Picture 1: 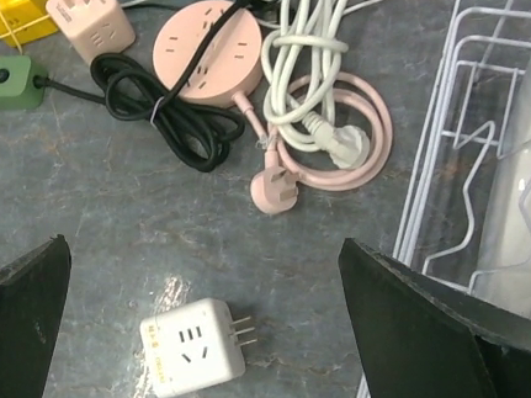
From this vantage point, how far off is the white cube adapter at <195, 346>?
32.9 centimeters
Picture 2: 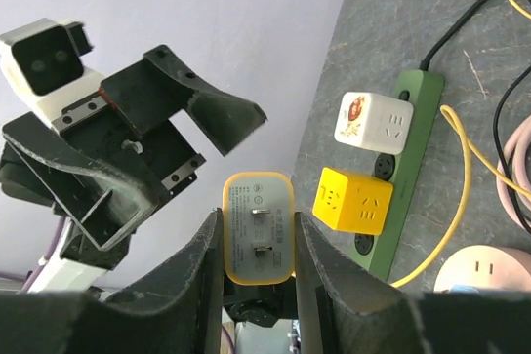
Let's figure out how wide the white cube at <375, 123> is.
7.5 centimeters
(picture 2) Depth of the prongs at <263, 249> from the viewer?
13.7 centimeters
